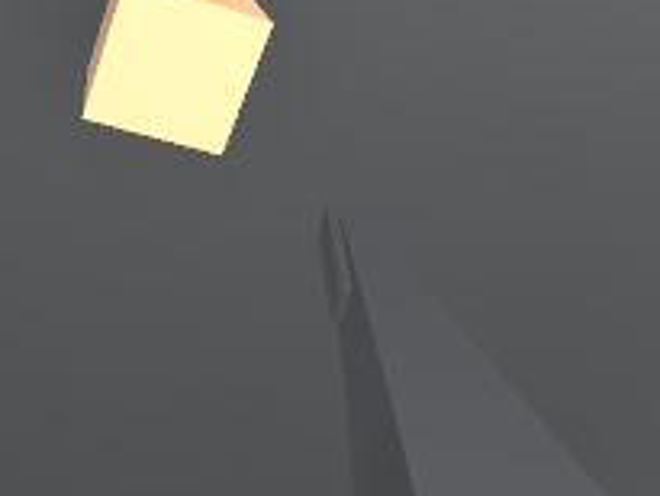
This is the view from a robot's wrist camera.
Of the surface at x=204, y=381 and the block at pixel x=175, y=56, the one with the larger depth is the surface at x=204, y=381.
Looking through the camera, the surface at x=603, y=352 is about 0.38 m away.
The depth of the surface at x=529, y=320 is 0.33 m.
